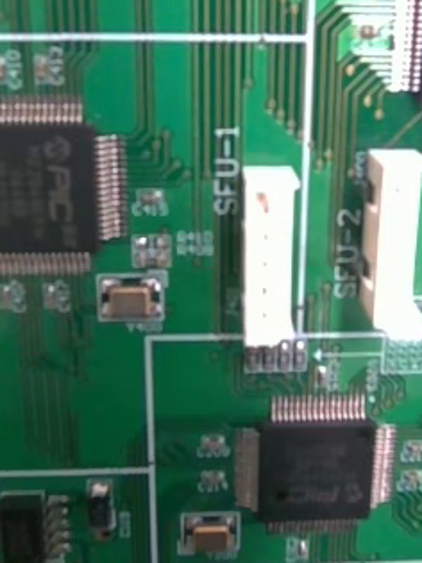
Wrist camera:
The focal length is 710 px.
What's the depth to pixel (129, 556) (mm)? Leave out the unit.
65
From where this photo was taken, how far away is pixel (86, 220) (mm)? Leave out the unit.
53
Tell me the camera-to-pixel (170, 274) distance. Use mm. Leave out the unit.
55
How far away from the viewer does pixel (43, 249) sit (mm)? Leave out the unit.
54
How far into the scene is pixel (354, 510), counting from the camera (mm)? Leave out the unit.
63
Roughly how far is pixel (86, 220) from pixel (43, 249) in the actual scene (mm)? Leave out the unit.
4
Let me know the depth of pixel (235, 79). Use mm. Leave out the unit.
50
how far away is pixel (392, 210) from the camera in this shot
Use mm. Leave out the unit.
51
